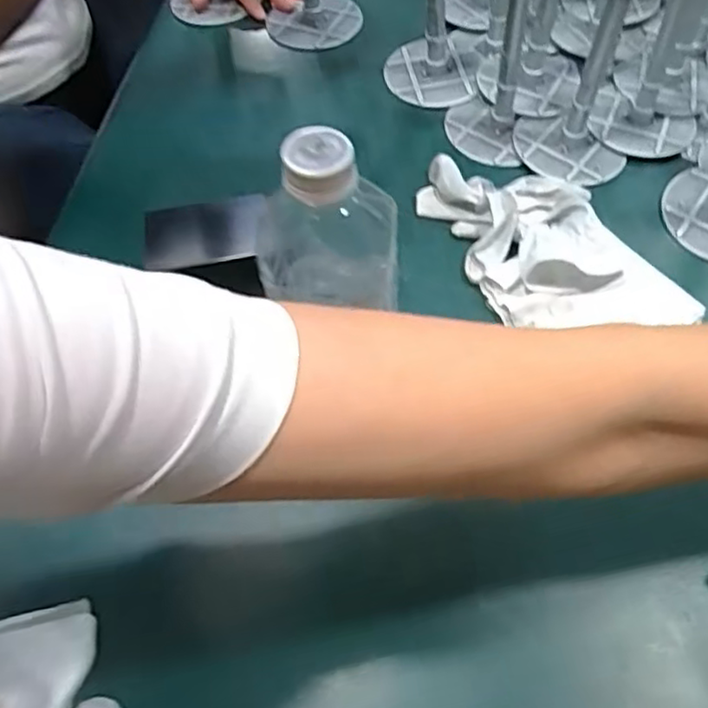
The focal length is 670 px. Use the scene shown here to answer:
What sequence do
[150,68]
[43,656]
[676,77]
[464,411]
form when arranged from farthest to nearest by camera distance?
1. [150,68]
2. [676,77]
3. [43,656]
4. [464,411]

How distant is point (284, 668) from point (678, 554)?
0.716ft

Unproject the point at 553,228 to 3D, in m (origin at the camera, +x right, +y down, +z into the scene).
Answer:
(0.147, -0.092, 0.472)

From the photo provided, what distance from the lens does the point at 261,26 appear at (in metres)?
0.636

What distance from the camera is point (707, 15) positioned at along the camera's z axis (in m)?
0.546

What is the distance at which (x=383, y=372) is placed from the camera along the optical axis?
0.210 meters

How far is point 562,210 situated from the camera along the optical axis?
46.5 centimetres

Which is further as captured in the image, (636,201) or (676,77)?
(676,77)

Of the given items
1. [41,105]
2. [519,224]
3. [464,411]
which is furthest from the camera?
[41,105]

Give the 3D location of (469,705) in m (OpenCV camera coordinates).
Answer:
(0.058, 0.171, 0.347)

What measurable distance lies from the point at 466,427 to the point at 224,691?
22.6cm

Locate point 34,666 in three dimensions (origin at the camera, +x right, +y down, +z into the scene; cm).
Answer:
(-15.1, 14.7, 35.6)

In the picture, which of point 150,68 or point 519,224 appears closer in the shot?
point 519,224

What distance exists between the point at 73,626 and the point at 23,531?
6.0cm

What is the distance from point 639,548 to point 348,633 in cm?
16.5

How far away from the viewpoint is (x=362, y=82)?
1.899 ft

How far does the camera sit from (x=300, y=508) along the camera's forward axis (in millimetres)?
390

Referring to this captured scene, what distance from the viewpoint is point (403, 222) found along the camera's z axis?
0.511 meters

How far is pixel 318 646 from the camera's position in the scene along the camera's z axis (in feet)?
1.203

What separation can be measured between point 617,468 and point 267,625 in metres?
0.214

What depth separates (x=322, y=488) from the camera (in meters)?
0.216

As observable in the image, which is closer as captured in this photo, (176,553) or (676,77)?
(176,553)

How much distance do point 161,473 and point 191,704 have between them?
217 millimetres
